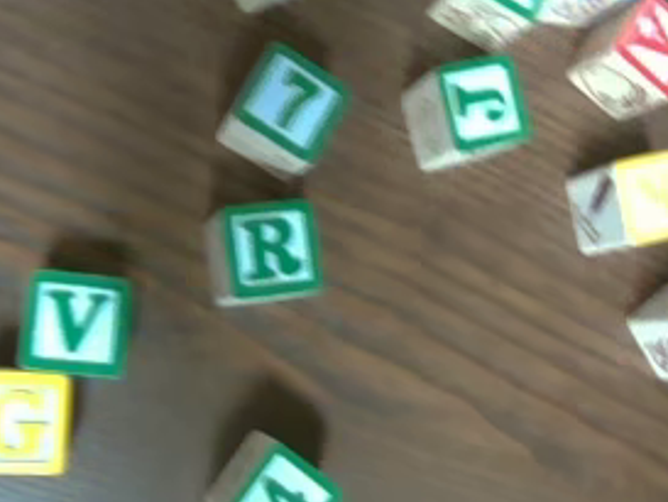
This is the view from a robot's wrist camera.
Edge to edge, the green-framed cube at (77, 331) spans 32 millimeters.
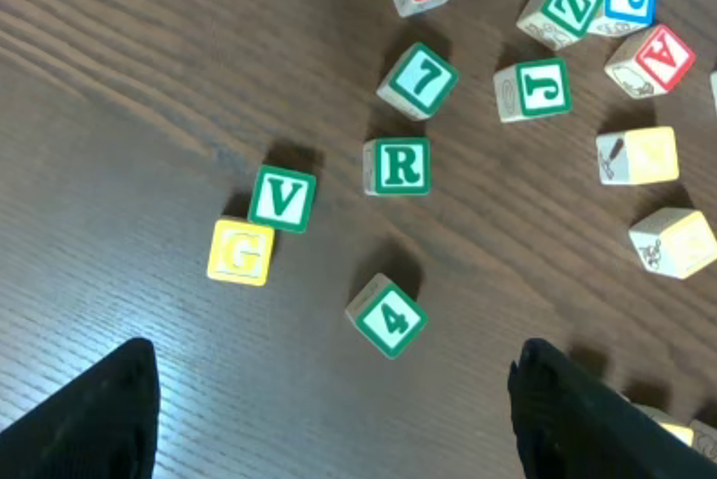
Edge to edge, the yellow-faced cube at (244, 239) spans 30 millimeters.
